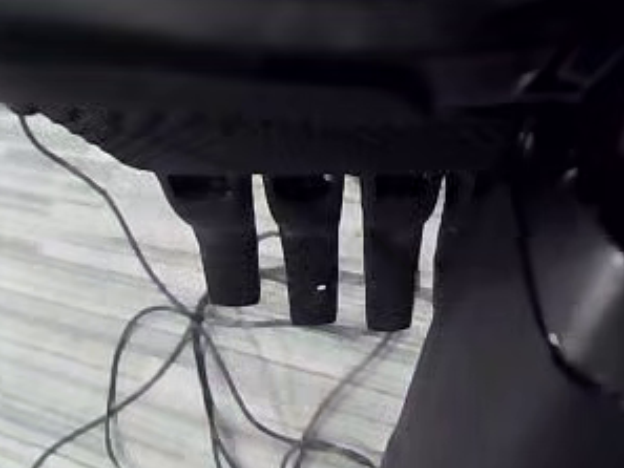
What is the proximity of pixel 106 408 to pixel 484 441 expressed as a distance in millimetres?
890

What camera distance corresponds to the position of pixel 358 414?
699 mm

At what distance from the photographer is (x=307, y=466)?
28.00 inches

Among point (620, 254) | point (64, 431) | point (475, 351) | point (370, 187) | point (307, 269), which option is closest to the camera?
point (620, 254)

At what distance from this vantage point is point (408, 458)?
94 millimetres

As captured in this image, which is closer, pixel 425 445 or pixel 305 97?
pixel 305 97

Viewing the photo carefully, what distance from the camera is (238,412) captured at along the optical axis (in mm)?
777

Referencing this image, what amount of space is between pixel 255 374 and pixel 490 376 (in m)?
0.735

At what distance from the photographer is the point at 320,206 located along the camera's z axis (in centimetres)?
12.9

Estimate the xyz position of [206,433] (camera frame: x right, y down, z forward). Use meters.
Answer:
(-0.132, 0.248, 0.793)

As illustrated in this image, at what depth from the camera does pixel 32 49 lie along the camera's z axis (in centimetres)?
5.6

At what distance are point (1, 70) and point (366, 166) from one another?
3.9 centimetres

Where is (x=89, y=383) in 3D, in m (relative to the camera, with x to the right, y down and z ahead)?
(-0.303, 0.207, 0.906)

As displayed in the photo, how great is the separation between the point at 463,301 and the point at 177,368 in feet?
2.633

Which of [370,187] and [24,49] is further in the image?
[370,187]

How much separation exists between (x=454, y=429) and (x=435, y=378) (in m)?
0.010

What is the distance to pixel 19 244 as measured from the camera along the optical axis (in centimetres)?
104.3

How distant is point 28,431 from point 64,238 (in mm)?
279

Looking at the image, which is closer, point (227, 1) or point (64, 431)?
point (227, 1)

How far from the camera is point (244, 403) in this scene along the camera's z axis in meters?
0.777

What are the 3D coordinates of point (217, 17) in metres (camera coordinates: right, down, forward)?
(-0.007, -0.015, 0.053)

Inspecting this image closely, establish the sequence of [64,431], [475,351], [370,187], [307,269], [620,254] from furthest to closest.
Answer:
[64,431], [307,269], [370,187], [475,351], [620,254]

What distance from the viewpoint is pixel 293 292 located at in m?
0.160
